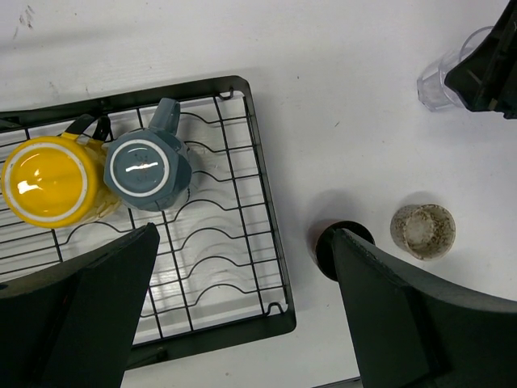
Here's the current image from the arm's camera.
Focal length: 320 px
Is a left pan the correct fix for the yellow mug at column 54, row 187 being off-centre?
yes
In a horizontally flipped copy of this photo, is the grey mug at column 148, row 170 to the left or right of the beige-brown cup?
right
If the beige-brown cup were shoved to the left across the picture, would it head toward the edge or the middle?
the middle
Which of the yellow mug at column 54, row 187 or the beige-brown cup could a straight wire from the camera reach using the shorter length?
the yellow mug
